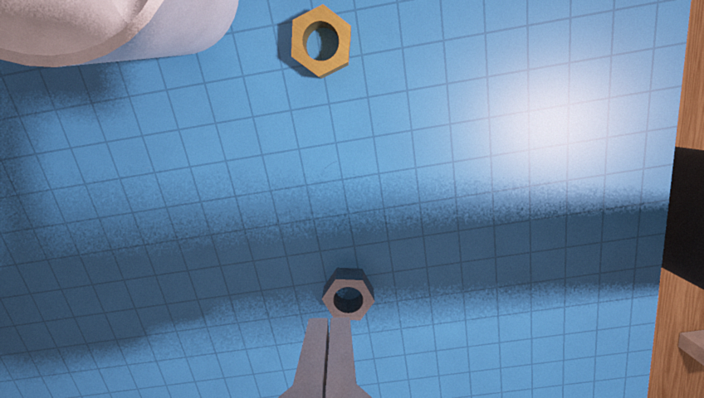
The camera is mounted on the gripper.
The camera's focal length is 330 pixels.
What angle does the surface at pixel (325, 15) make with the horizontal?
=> About 0°
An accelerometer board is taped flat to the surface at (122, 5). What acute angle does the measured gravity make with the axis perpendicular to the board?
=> About 0°
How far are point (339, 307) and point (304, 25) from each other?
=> About 145 millimeters
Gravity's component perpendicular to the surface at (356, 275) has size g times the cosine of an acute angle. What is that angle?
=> About 89°
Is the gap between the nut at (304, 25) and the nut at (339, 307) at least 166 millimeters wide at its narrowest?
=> No
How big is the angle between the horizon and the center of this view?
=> About 74°
